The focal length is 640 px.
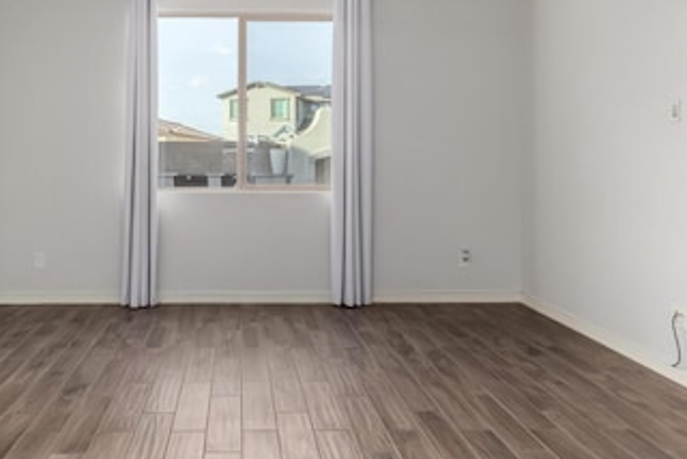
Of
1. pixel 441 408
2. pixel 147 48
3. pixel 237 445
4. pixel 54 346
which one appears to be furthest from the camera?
pixel 147 48

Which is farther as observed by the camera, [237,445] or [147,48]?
[147,48]

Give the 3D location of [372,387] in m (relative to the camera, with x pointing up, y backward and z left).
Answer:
(-0.77, -3.36, -0.12)

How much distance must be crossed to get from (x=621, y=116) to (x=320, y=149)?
2122 mm

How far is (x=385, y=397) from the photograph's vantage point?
3.23m

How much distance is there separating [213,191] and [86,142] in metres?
1.05

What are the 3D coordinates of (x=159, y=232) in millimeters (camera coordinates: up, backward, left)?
(-22, -4878, 1437)

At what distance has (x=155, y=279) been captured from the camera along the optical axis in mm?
4836

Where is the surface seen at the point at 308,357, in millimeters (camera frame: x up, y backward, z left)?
(-715, -3802, 226)

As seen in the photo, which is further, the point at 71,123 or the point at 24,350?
the point at 71,123

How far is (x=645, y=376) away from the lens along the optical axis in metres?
3.72

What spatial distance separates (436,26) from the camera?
16.7ft

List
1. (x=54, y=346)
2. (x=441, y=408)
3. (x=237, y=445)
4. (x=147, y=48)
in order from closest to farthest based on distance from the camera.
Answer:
1. (x=237, y=445)
2. (x=441, y=408)
3. (x=54, y=346)
4. (x=147, y=48)

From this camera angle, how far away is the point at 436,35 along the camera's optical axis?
510 centimetres

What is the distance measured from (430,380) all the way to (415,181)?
205 centimetres

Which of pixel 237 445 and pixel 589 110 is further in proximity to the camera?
pixel 589 110

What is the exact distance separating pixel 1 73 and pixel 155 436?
11.0 ft

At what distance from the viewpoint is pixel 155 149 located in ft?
15.3

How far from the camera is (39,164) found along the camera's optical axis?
466 cm

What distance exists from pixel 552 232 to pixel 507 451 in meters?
2.51

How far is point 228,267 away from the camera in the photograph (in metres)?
5.02

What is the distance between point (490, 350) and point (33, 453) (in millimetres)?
2614

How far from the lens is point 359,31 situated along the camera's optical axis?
489 centimetres
